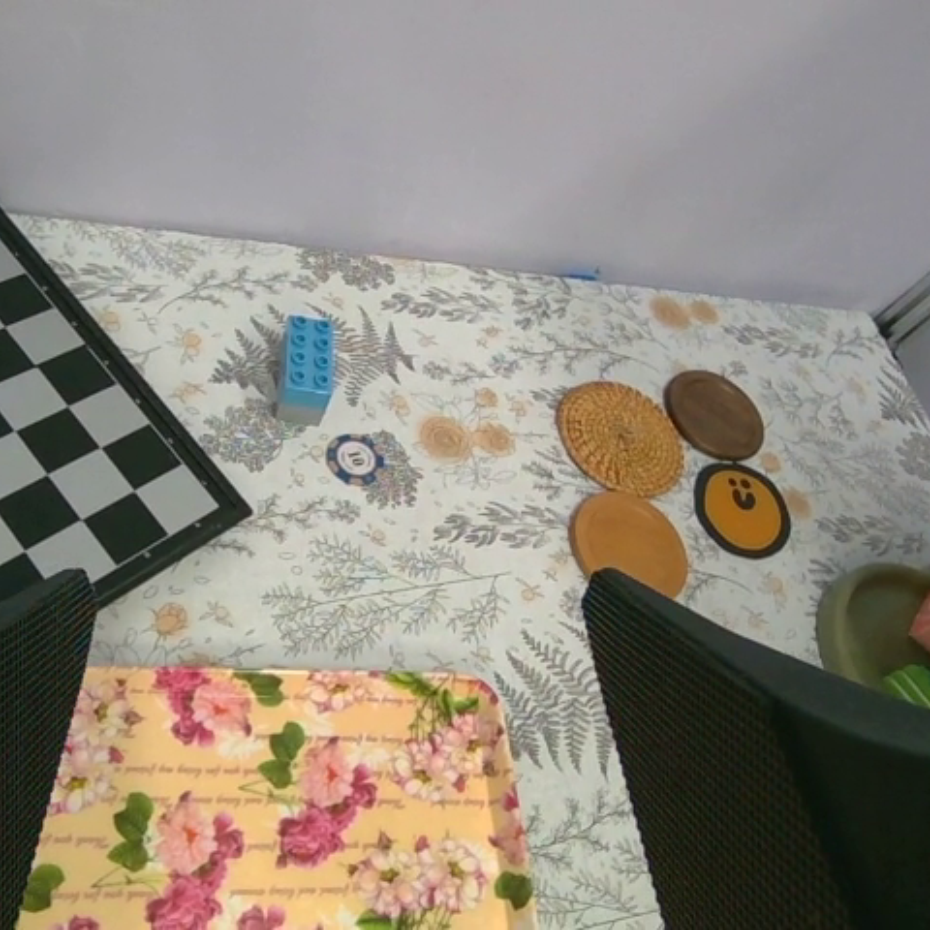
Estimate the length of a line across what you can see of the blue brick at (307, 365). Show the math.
Real size ≈ 7.1 cm
Edge pixels: (302, 418), (312, 317)
Size in the image = √((312 − 302)² + (418 − 317)²) = 101 px
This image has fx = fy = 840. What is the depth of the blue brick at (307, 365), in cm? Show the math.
Distance = focal length × real size / size in the image = 840 × 7.1 / 101 = 59.0 cm
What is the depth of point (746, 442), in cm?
68.1
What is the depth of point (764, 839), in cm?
8.6
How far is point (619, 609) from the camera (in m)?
0.13
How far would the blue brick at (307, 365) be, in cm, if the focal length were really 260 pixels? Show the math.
Distance = focal length × real size / size in the image = 260 × 7.1 / 101 = 18.3 cm
